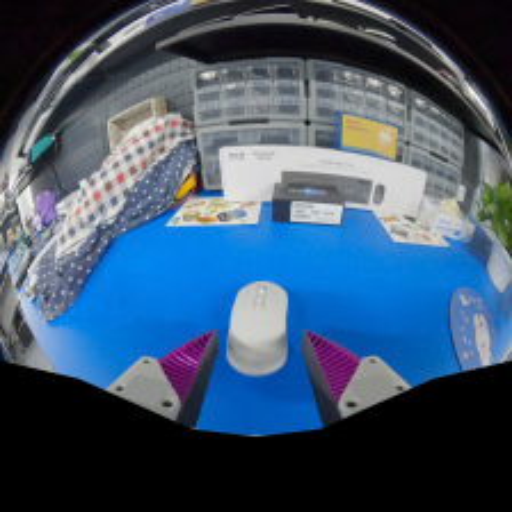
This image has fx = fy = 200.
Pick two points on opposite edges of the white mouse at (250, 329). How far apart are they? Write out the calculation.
Actual size ≈ 5.5 cm
Opposite edges: (229, 329), (284, 329)
Size in pixels = 284 - 229 = 55 px
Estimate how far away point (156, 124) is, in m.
0.398
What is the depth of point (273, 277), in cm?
28.1
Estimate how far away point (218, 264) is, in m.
0.309
